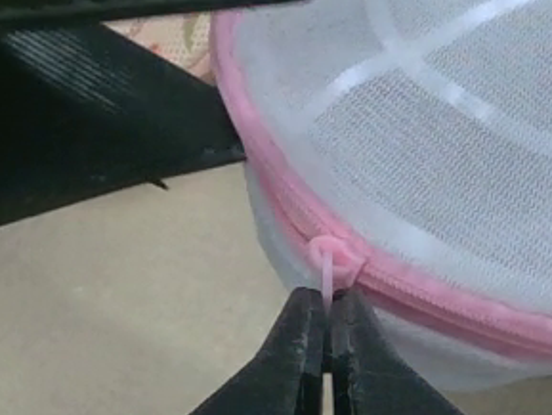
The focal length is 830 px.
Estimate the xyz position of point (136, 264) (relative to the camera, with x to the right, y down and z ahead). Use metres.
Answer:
(-0.057, 0.024, 0.347)

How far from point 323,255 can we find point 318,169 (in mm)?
18

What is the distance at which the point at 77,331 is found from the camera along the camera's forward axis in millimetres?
347

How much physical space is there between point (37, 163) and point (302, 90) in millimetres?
60

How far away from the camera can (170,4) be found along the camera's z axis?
0.112 metres

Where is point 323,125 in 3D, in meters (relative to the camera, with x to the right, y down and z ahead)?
(0.009, -0.015, 0.157)

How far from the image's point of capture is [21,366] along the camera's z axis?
352mm

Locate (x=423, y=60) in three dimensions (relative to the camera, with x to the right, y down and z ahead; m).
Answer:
(0.029, -0.029, 0.161)

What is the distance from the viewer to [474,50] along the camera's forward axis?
0.161m

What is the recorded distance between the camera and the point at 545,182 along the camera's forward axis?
0.504 feet

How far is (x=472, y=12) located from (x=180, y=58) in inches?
7.48

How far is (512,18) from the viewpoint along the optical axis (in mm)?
165

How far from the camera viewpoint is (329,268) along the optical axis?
0.469ft

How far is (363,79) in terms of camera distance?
16.0 cm

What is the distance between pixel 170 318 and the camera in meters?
0.328
